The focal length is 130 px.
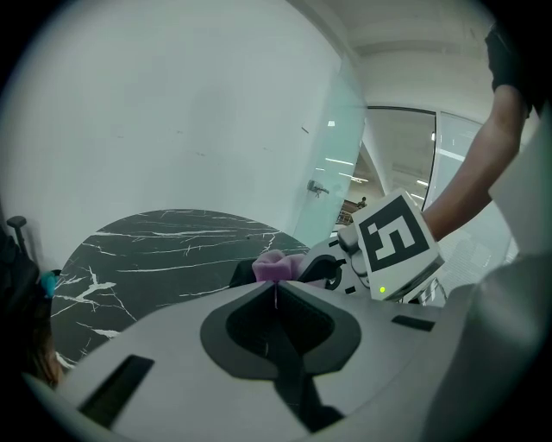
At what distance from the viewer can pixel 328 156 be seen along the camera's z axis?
1.120 m

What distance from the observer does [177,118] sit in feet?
1.381

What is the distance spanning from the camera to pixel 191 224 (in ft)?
1.536

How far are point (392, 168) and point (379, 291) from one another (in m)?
4.829

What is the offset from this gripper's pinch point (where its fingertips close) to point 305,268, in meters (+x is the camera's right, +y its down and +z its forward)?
(0.038, 0.021, 0.075)

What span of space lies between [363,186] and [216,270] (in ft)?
16.790

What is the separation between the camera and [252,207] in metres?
0.833

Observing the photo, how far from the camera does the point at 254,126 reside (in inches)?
26.03

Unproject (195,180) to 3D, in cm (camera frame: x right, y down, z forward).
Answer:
(-39.7, -19.1, 57.9)

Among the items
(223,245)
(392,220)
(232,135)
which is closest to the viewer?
(392,220)

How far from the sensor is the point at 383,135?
75.89 inches

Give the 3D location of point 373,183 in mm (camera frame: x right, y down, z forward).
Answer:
(3408, -1230, 3773)

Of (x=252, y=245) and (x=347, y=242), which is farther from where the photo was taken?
(x=252, y=245)

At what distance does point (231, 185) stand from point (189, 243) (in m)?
0.445

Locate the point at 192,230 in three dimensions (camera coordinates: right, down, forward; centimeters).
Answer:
(-29.6, 4.3, 42.3)

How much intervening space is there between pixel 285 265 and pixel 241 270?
0.231 feet

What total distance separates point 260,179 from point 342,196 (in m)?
1.184

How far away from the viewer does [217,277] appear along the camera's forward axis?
0.903 ft

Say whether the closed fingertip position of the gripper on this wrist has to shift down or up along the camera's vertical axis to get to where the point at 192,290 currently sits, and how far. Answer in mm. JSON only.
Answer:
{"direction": "down", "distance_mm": 90}

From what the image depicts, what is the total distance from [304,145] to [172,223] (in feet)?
3.270

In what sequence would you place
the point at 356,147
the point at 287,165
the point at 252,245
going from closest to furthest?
the point at 252,245 → the point at 287,165 → the point at 356,147

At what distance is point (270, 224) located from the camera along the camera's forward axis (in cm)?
97.3

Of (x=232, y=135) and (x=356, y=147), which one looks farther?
(x=356, y=147)

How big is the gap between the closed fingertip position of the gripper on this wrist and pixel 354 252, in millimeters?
80

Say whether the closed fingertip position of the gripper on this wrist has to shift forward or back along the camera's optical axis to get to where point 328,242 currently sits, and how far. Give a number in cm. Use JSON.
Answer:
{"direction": "forward", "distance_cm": 6.7}

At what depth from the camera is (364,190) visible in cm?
397.5

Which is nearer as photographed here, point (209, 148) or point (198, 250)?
point (198, 250)
